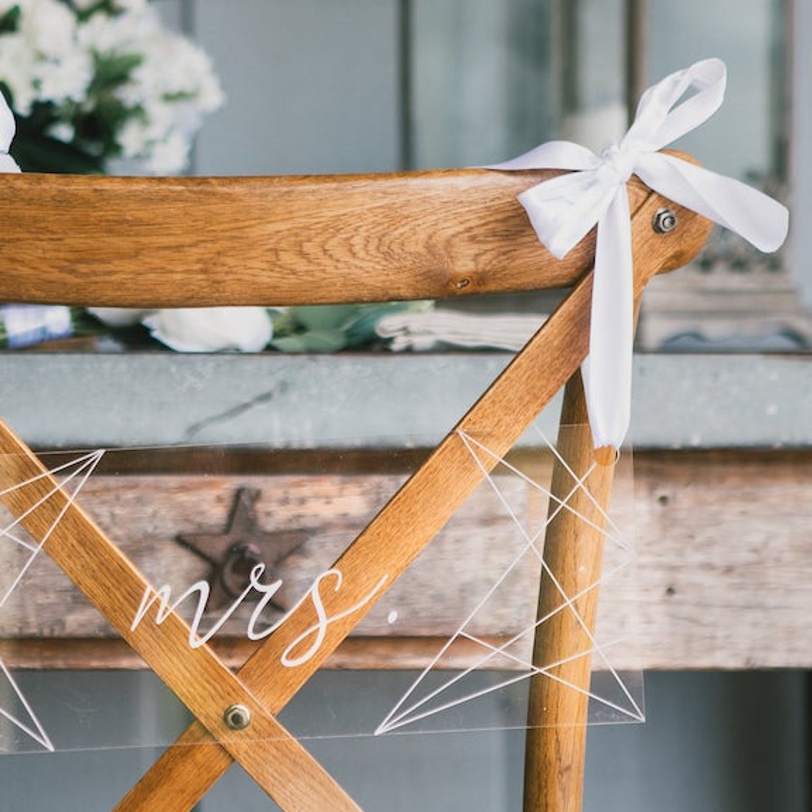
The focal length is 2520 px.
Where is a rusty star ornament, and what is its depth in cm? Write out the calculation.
Location: (243, 546)
Edges: (191, 551), (305, 533)
Size in the image = √((305 - 191)² + (551 - 533)²) = 115 px
Actual size ≈ 6.0 cm
Distance from the camera = focal length · actual size / size in the image = 2520 · 6.0 / 115 = 131.5 cm
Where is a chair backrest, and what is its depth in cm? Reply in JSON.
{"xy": [250, 697], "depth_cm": 126.1}
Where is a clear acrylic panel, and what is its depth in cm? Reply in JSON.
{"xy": [254, 594], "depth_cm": 127.6}
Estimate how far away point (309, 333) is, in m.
1.746
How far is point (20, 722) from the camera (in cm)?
127.5
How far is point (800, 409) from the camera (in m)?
1.602
